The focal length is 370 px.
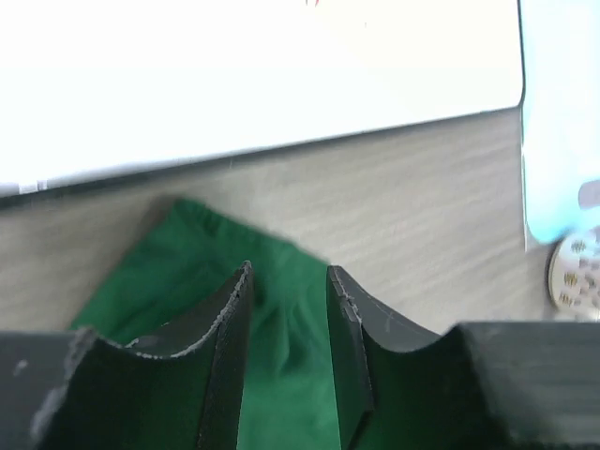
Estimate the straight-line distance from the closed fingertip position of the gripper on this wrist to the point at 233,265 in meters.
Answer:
0.07

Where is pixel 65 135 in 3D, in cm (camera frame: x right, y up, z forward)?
(-11.0, 4.3, 17.0)

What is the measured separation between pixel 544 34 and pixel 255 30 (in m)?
0.28

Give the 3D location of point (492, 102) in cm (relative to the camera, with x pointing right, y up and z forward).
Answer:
(15.9, 10.3, 30.3)

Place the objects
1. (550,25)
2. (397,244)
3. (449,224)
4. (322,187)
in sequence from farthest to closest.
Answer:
(550,25) → (449,224) → (397,244) → (322,187)

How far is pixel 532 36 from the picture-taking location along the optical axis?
0.32 meters

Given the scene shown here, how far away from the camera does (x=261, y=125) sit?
21.4 centimetres

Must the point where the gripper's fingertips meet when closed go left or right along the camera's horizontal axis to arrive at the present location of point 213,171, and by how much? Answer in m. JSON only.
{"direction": "left", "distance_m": 0.045}

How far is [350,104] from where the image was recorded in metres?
0.24

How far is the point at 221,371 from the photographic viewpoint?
8.0 cm

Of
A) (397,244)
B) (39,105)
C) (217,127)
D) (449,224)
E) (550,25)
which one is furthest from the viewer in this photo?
(550,25)

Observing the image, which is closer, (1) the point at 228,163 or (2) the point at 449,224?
(1) the point at 228,163

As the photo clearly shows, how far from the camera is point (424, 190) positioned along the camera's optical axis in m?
0.28

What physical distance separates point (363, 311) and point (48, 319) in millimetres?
158

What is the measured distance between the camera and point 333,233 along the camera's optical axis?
0.795ft

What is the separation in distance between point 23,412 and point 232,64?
0.20 metres

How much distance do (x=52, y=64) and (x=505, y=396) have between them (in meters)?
0.21

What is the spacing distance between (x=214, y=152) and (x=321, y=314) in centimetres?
12.0

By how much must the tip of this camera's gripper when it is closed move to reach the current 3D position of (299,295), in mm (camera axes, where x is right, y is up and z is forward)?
(2, -24, 79)

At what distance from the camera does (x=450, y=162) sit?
0.940ft

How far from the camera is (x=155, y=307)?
19.0 cm

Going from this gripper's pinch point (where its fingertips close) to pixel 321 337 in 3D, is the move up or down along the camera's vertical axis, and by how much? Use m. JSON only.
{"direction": "down", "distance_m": 0.052}

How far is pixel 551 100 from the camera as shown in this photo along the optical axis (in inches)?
13.39

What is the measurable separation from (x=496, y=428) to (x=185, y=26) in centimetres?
21.5

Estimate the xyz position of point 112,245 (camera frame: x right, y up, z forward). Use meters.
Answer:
(-0.094, -0.009, 0.183)

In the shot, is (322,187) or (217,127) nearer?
(217,127)

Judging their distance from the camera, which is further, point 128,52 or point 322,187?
point 322,187
